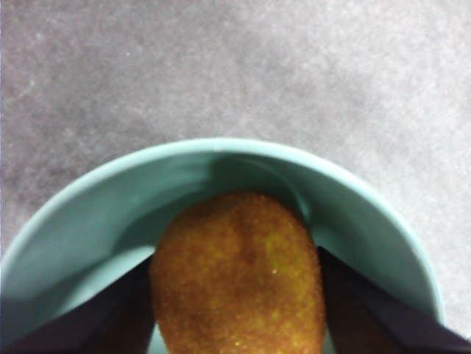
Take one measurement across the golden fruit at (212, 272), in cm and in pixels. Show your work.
Physical span: about 5.1 cm
Edges: (149, 272), (320, 272)
Apparent span = 320 - 149 = 171 px
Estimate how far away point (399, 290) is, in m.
0.097
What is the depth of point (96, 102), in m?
0.130
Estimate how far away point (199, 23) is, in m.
0.125
